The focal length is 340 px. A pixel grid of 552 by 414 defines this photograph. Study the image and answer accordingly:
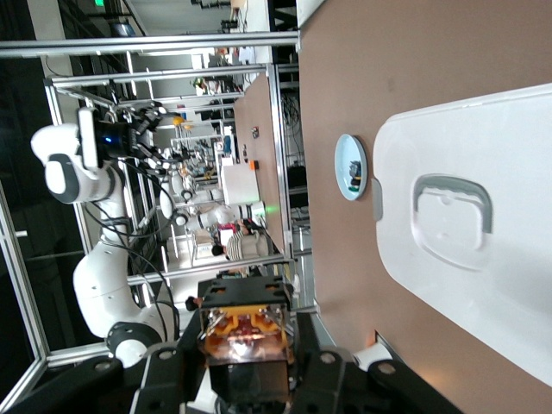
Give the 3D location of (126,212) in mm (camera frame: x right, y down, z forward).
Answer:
(-330, 9, 723)

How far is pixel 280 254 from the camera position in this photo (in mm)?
2152

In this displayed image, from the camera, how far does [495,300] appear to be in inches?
11.94

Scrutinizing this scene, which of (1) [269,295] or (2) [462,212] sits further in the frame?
(2) [462,212]

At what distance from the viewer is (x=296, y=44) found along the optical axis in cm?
128.6

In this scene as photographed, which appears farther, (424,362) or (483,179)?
(424,362)

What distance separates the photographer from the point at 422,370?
0.720 meters

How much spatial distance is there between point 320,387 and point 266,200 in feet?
8.124

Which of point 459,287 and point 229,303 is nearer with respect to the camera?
point 229,303

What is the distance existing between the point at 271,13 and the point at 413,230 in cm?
180.6

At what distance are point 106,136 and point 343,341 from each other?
1.019 meters

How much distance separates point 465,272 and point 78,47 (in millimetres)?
1358

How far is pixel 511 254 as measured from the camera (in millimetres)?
280

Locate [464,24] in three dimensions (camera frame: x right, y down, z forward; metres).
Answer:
(0.276, -0.273, 0.490)

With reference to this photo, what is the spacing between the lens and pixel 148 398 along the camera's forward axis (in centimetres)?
9.0

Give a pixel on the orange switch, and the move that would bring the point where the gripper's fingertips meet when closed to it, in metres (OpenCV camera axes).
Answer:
[245,331], offset (-0.002, -0.012, -0.036)

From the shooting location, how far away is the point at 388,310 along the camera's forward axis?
2.749ft

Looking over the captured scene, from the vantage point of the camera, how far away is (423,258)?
404 mm
